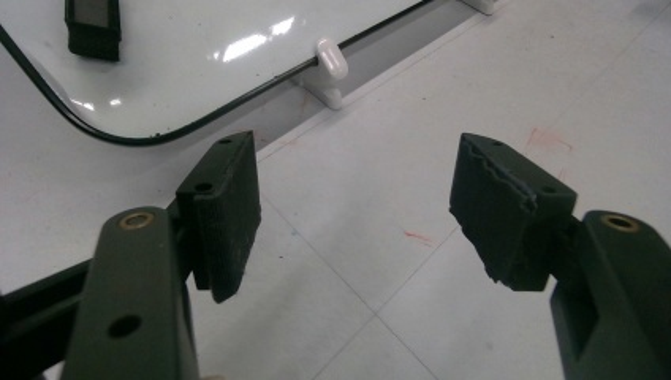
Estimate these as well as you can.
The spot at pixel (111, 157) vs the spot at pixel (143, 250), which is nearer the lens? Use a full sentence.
Between the spot at pixel (143, 250) and the spot at pixel (111, 157), the nearer to the camera turns out to be the spot at pixel (143, 250).
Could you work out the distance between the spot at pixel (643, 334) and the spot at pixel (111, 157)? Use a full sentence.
The Euclidean distance from the spot at pixel (643, 334) to the spot at pixel (111, 157) measures 202 millimeters.
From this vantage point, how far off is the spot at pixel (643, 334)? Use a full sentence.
In this image, the depth of the spot at pixel (643, 334) is roughly 50 millimeters.
